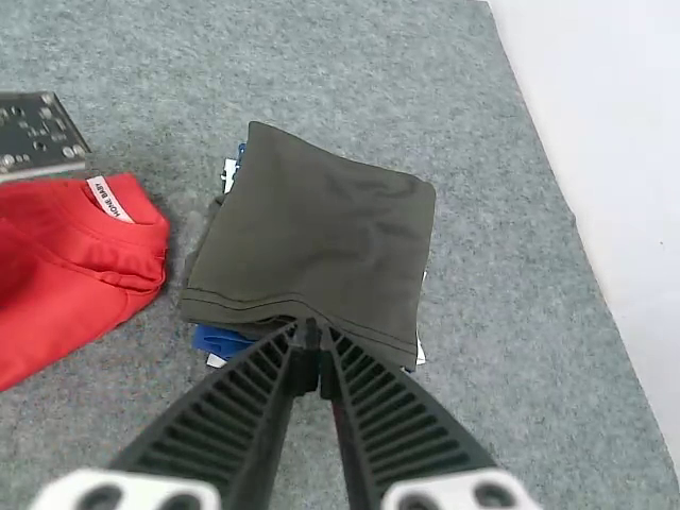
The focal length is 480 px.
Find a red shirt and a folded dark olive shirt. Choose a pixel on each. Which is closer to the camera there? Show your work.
Red shirt: at (65, 266), depth ≈ 29.2 cm
Folded dark olive shirt: at (318, 239), depth ≈ 34.4 cm
Depths: 29.2 < 34.4
Answer: red shirt
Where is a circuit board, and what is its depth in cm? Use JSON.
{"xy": [37, 129], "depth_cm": 20.4}
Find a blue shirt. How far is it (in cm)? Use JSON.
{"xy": [218, 340], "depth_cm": 30.2}
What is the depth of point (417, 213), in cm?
36.7
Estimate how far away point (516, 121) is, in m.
0.549
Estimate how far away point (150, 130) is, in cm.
37.6
